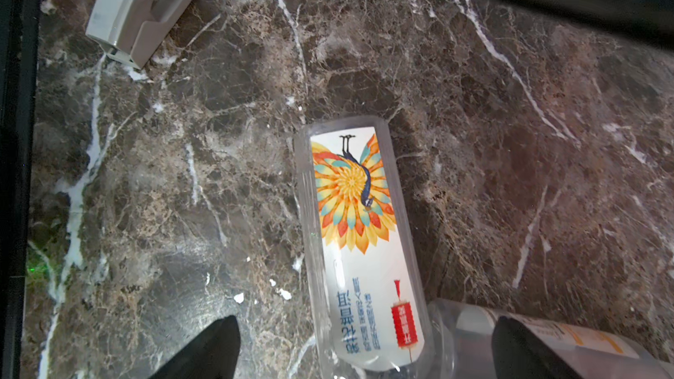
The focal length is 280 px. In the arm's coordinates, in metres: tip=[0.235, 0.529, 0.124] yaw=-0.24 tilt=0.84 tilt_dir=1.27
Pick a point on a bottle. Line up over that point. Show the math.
Bottle: pixel (373, 331)
Spot straight below the gripper: (354, 322)
Error right in the image ≈ 0.009 m
Error up in the image ≈ -0.004 m
Image right, in the arm's axes = (cos(yaw), sin(yaw)) = (cos(-0.24), sin(-0.24)) = (0.971, -0.238)
Image up, in the arm's axes = (-sin(yaw), cos(yaw)) = (0.238, 0.971)
Move = error right × image right + error up × image up = 0.009 × (0.971, -0.238) + (-0.004) × (0.238, 0.971) = (0.008, -0.006) m
New position = tip + move = (0.235, 0.529) + (0.008, -0.006) = (0.243, 0.523) m
Distance to move = √(0.008² + (-0.006)²) = 0.010 m
Lined up before the move (within 0.02 m)? 0.010 < 0.02, so yes
